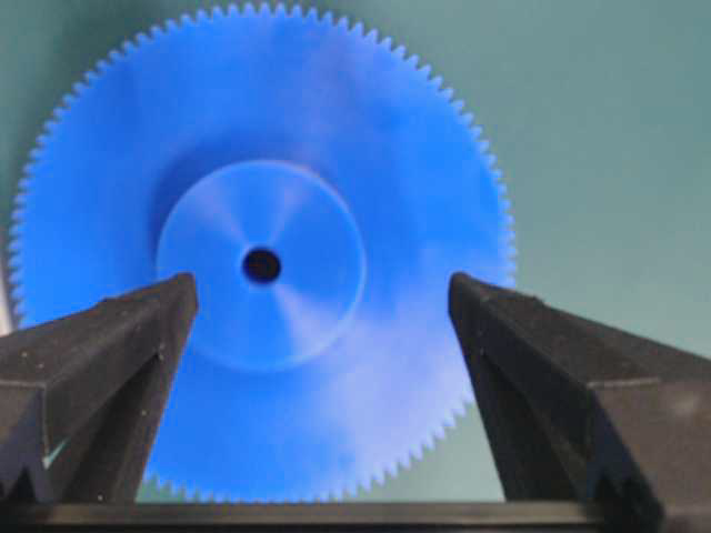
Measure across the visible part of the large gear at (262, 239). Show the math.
True span ≈ 14.8 cm
Edge pixels: (109, 58), (432, 440)
Span in pixels = √((432 - 109)² + (440 - 58)²) = 500 px
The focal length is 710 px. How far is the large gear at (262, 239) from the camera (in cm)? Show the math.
Depth = focal length × true span / span in pixels = 710 × 14.8 / 500 = 21.0 cm
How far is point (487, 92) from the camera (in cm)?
22.4
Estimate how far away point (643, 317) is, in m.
0.228
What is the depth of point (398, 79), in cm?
20.7
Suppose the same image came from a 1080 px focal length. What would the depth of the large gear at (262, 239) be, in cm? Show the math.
Depth = focal length × true span / span in pixels = 1080 × 14.8 / 500 = 32.0 cm
